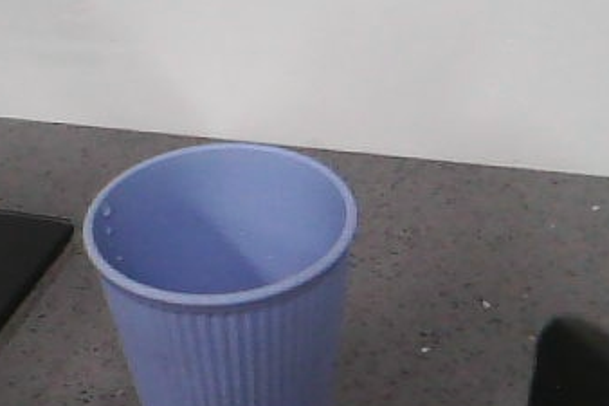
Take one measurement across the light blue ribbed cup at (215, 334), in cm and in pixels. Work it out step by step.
Actual size ~ 6.9 cm
Endpoints: (129, 365), (345, 288)
Apparent size = sqrt((345 - 129)**2 + (365 - 288)**2) = 229 px
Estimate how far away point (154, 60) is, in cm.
51.4
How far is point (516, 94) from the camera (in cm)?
45.7
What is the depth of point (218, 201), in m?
0.305
